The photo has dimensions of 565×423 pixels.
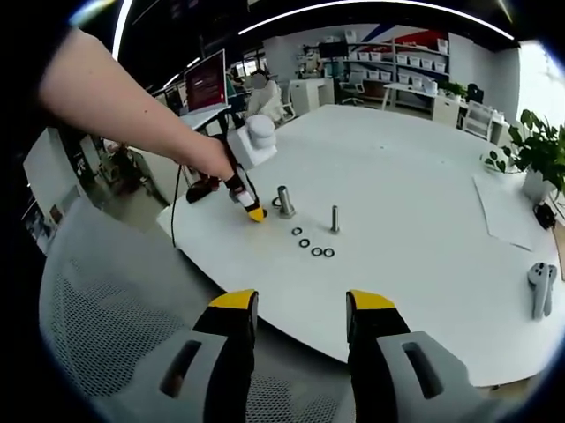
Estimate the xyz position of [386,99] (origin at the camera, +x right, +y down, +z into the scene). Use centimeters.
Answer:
(157.3, -191.6, 249.0)

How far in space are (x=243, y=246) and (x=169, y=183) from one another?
1.953 metres

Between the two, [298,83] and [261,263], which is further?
[298,83]

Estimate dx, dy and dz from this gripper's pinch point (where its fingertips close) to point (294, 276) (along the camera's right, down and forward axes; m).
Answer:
(-0.011, 0.050, 0.158)

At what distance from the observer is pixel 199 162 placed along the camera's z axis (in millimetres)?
242

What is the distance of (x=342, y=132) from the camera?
687 millimetres

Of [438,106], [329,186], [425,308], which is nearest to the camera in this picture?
[425,308]

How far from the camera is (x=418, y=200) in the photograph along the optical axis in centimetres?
35.9

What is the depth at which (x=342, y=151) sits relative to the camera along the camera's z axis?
565 mm

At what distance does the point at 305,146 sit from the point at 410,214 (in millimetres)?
426

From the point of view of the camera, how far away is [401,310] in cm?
20.8

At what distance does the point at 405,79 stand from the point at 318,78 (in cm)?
248.2

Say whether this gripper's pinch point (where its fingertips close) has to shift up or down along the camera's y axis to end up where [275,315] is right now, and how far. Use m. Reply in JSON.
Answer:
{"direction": "down", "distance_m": 0.099}

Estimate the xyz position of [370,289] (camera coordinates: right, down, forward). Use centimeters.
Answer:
(11.4, 11.9, 24.6)

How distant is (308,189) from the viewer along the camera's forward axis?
443 millimetres

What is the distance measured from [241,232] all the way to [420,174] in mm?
489

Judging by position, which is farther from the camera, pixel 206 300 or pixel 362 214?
pixel 362 214

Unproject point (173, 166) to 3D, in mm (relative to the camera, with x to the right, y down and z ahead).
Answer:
(-1356, -499, 1723)

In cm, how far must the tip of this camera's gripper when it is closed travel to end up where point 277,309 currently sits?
15.4

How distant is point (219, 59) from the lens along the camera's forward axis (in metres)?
0.504

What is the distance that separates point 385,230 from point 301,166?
308 millimetres

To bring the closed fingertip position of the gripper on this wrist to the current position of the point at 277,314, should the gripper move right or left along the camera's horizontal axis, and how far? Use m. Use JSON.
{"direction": "left", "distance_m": 0.036}

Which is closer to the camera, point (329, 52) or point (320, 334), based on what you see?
point (320, 334)

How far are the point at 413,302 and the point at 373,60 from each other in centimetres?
596.7

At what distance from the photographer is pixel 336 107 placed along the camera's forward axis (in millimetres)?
1020

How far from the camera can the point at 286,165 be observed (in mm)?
547

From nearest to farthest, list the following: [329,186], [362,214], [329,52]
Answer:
[362,214]
[329,186]
[329,52]
